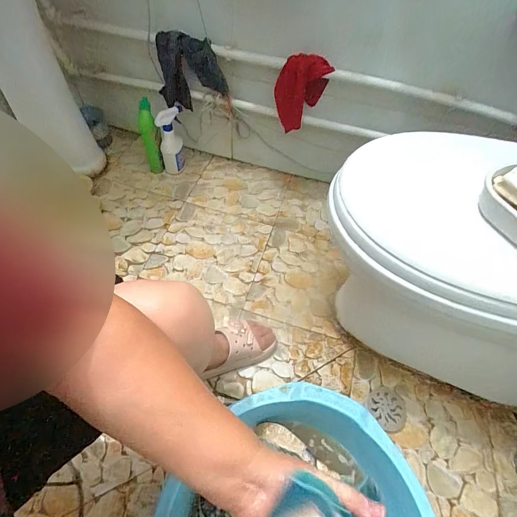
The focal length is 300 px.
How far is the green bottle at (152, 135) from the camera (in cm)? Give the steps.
Opposite edges: (140, 100), (161, 172)
Real size ≈ 23.2 cm
Apparent size = sqrt((161 - 140)^2 + (172 - 100)^2) = 75 px
Distance = focal length * real size / apparent size = 300 * 23.2 / 75 = 92.8 cm
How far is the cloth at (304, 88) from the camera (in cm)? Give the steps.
Opposite edges: (325, 59), (285, 132)
Real size ≈ 24.0 cm
Apparent size = sqrt((325 - 285)^2 + (132 - 59)^2) = 83 px
Distance = focal length * real size / apparent size = 300 * 24.0 / 83 = 86.7 cm
